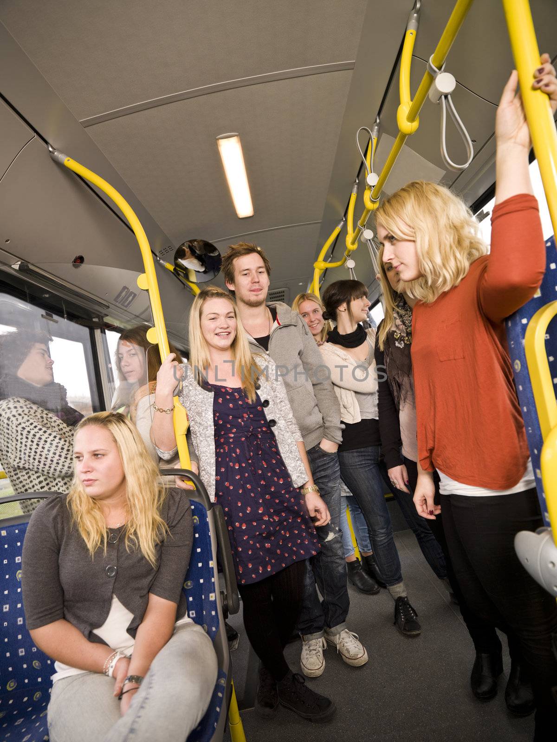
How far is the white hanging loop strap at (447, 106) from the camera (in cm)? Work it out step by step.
Edges: (432, 56), (457, 171)
Physical span ≈ 38.7 cm
Apparent span = sqrt((457 - 432)^2 + (171 - 56)^2) = 118 px
Focal length ≈ 420 px
Depth = focal length * physical span / apparent span = 420 * 38.7 / 118 = 137.7 cm
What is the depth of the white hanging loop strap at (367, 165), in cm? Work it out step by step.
Edges: (365, 126), (369, 186)
Physical span ≈ 36.1 cm
Apparent span = sqrt((369 - 365)^2 + (186 - 126)^2) = 60 px
Depth = focal length * physical span / apparent span = 420 * 36.1 / 60 = 252.7 cm
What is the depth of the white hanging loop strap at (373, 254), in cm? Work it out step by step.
Edges: (365, 229), (377, 279)
Physical span ≈ 36.1 cm
Apparent span = sqrt((377 - 365)^2 + (279 - 229)^2) = 51 px
Depth = focal length * physical span / apparent span = 420 * 36.1 / 51 = 297.3 cm
